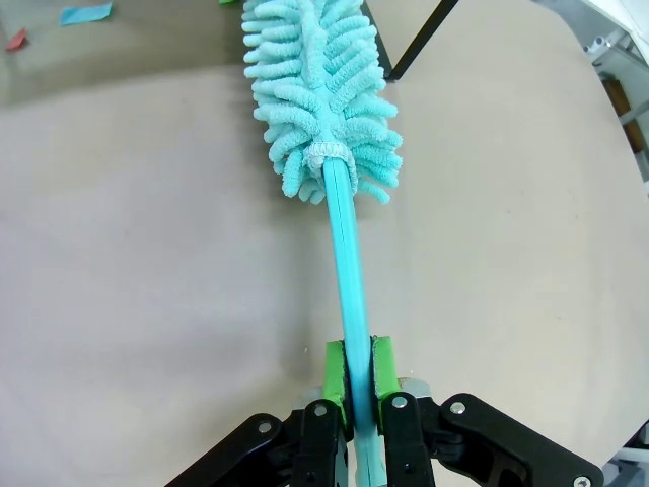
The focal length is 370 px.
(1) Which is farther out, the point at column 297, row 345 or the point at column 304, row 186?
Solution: The point at column 297, row 345
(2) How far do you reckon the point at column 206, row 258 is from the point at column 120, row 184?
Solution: 7.1 centimeters
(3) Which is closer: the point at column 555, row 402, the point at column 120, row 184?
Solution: The point at column 120, row 184
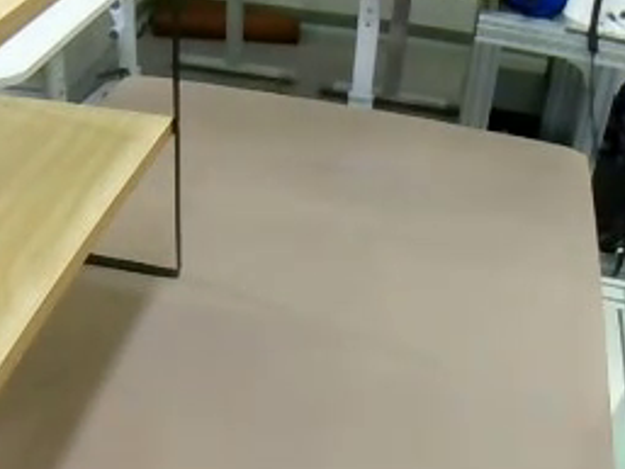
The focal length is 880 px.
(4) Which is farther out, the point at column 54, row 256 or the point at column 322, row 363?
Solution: The point at column 322, row 363
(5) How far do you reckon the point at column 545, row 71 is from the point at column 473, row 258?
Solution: 211.3 centimeters
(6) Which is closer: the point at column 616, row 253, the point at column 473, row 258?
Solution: The point at column 473, row 258
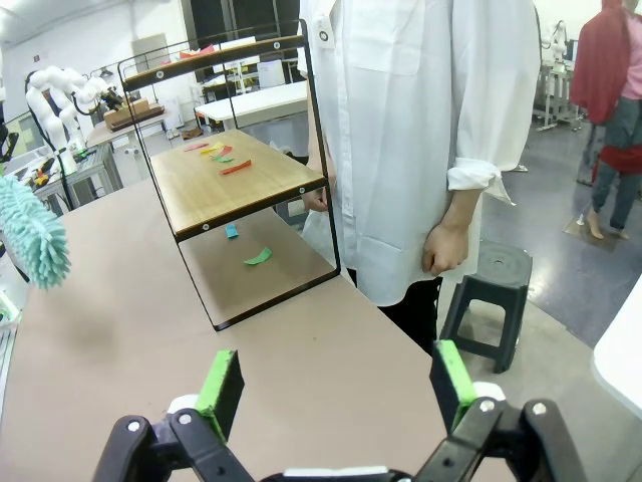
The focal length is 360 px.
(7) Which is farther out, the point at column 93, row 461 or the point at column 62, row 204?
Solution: The point at column 62, row 204
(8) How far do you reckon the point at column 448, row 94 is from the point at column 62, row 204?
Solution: 264.4 centimeters
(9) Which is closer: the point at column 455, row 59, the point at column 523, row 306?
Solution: The point at column 455, row 59
